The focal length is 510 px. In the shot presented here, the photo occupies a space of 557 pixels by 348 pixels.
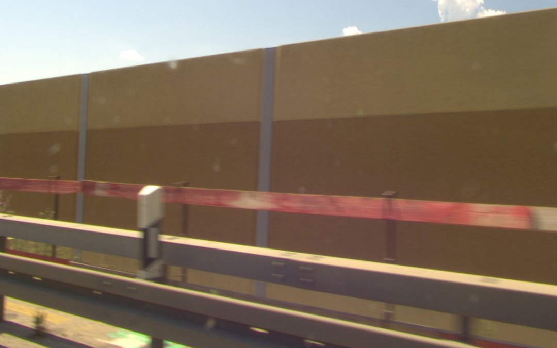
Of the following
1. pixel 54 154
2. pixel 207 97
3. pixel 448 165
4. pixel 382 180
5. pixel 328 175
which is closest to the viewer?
pixel 448 165

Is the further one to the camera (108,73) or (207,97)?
(108,73)

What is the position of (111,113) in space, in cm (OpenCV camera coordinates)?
(-362, -127, 1095)

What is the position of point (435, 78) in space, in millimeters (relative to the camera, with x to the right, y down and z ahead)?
(2241, -1314, 7162)

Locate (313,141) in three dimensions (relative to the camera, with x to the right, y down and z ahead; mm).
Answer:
(564, -515, 8275)

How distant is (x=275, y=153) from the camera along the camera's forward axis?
8.70 metres

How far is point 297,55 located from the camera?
330 inches

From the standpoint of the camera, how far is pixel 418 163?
734 centimetres

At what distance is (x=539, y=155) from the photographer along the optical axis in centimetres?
650

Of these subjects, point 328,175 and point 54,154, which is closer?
point 328,175

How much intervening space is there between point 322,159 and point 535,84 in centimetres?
326

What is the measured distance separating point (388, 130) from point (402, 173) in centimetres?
66

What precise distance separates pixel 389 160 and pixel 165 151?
4.63 metres

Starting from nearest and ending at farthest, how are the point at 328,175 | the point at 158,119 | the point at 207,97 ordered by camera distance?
the point at 328,175, the point at 207,97, the point at 158,119

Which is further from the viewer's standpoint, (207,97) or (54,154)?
(54,154)

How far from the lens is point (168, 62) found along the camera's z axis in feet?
32.8

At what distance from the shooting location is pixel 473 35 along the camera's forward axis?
6853 mm

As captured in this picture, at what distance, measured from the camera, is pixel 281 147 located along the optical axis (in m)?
8.62

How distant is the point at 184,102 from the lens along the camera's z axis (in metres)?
9.78

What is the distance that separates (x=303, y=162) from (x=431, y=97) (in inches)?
91.4

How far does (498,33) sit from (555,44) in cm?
71

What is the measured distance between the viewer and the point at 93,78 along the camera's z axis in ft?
36.8

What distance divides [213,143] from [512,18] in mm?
5353
